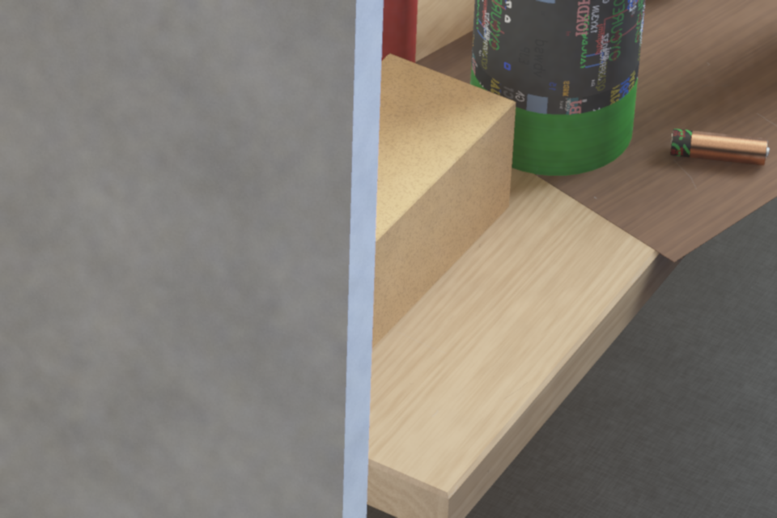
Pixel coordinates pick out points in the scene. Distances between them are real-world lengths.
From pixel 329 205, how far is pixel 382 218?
28.3cm

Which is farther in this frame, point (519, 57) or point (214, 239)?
point (519, 57)

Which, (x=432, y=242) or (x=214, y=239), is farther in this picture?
(x=432, y=242)

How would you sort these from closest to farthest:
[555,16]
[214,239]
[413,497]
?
[214,239]
[413,497]
[555,16]

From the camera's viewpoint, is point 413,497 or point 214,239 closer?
point 214,239

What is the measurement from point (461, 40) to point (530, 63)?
0.139m

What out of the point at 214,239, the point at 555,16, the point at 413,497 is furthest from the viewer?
the point at 555,16

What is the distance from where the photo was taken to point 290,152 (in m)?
1.249

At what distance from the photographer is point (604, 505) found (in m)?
2.564

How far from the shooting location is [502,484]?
8.463 feet

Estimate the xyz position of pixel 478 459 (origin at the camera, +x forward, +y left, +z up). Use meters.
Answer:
(1.510, -0.043, -0.094)

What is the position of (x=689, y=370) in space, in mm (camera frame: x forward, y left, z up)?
(2694, -253, -94)

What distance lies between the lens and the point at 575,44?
1625 mm

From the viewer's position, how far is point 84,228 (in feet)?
4.396

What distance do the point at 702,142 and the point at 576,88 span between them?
83 mm

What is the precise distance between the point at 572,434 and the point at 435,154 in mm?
1077

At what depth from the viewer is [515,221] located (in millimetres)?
1648

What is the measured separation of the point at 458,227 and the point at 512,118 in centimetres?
6.2

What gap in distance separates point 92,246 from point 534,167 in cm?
39.1

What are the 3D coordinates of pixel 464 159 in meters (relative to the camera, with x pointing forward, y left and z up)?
(1.582, -0.037, 0.049)

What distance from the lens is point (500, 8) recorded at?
5.340 ft

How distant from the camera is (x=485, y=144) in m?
1.598

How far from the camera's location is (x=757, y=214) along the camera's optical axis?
2.860 m
